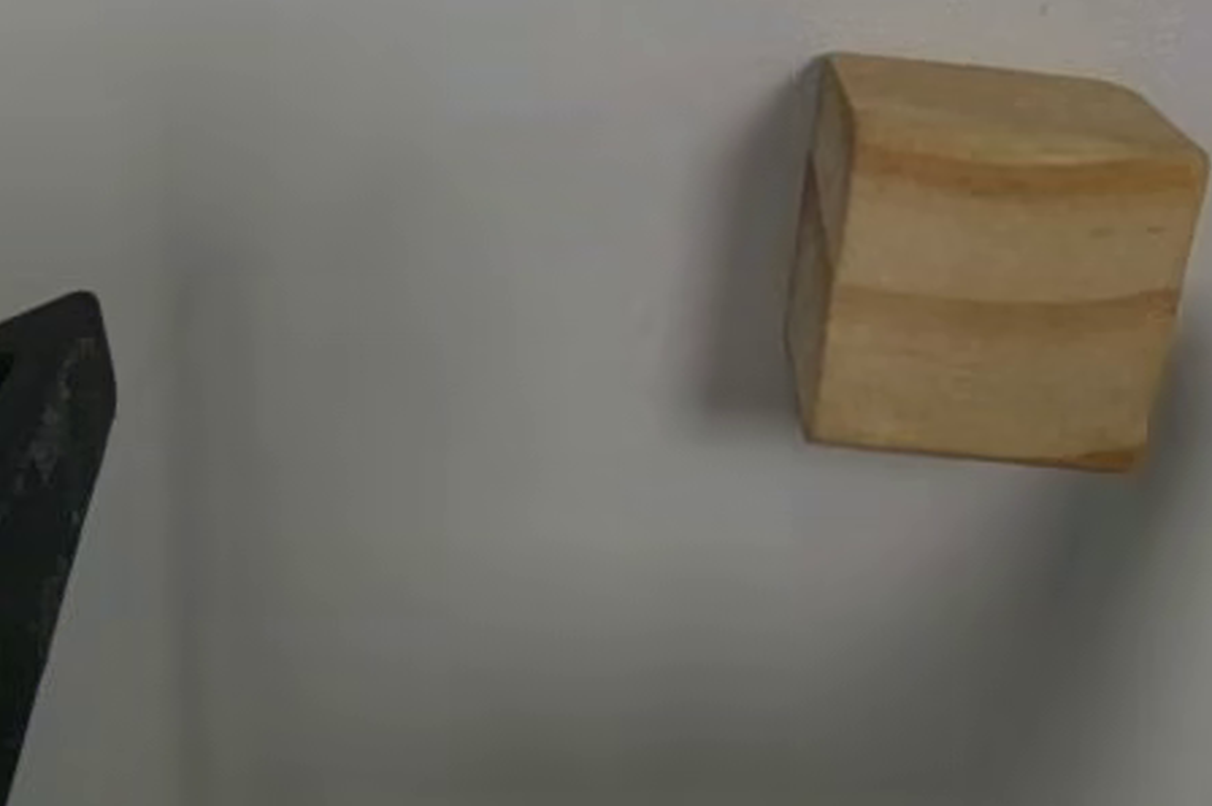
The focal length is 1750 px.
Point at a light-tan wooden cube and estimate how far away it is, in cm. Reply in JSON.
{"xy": [996, 261], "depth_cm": 12.4}
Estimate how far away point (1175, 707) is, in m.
0.165
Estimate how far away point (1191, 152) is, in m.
0.121
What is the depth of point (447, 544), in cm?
15.9
